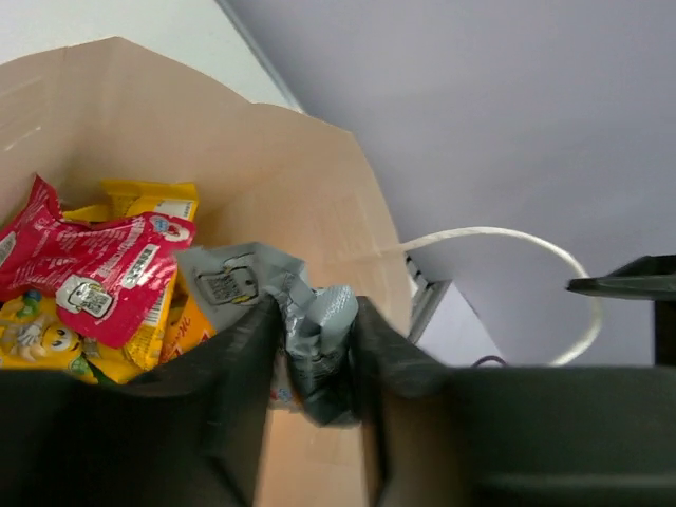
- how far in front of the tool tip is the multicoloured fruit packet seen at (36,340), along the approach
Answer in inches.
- About 1.1 inches along the axis.
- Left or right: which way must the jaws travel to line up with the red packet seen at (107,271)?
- Left, no doubt.
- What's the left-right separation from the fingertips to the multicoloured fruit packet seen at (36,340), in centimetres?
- Just about 16.2 centimetres to the left.
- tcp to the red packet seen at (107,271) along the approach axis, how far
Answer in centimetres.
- Approximately 6.2 centimetres.
